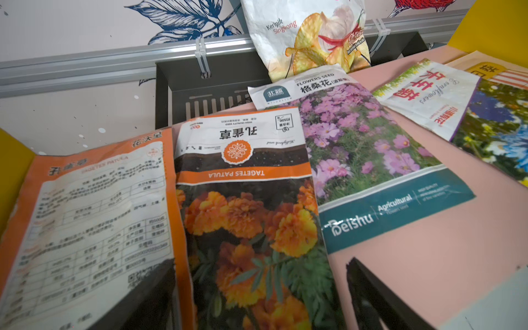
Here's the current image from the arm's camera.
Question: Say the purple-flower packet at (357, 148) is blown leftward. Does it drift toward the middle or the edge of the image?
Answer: the middle

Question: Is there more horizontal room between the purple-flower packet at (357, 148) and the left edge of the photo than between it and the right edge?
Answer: yes

